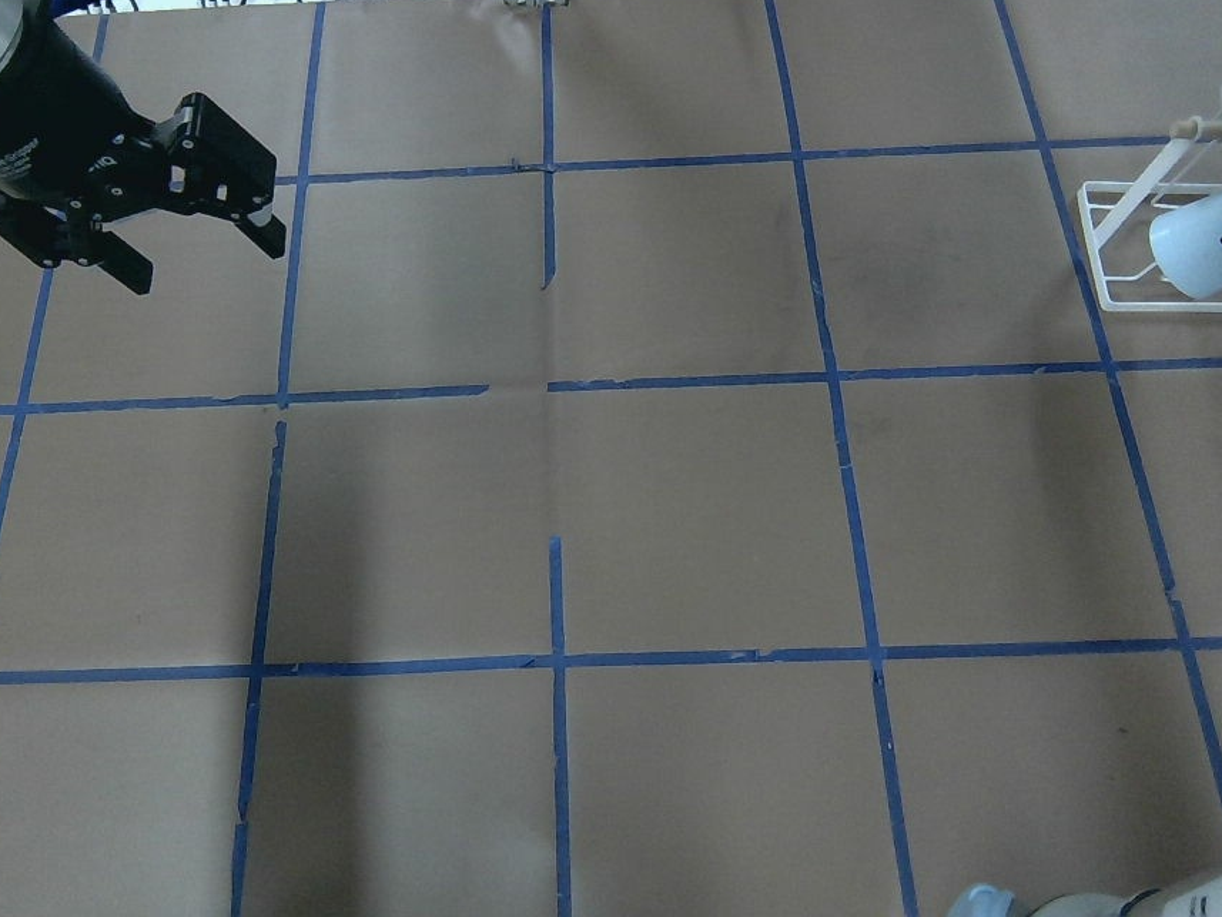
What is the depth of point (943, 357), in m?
0.872
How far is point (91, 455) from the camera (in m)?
0.880
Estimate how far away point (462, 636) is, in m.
0.797
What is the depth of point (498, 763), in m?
0.757
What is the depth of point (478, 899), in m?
0.717
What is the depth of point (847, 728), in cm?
75.3
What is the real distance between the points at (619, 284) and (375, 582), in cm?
34.6
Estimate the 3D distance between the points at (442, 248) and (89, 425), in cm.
36.0
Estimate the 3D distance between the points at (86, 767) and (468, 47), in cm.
76.6
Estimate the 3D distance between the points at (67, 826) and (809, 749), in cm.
56.3
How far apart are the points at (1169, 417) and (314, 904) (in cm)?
78.7
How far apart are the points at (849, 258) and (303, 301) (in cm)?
50.9
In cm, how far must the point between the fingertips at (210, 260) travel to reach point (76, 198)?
9.3
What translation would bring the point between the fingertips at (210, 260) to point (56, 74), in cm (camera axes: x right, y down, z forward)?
-2.1, -6.0, -14.2
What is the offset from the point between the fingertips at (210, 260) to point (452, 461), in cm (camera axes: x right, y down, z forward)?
11.6, 13.3, 29.2
